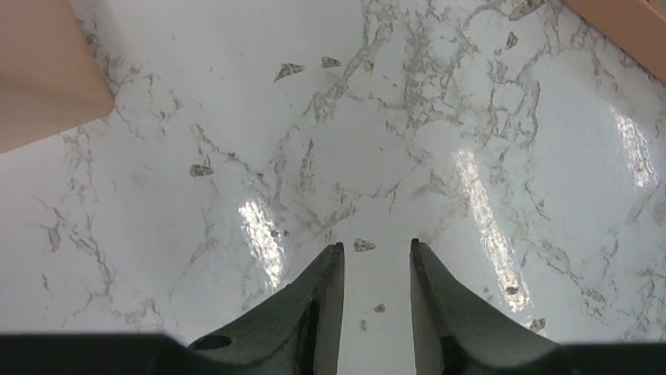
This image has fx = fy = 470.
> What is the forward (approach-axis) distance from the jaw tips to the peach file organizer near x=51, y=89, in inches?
2.0 inches
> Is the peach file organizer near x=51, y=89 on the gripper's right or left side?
left
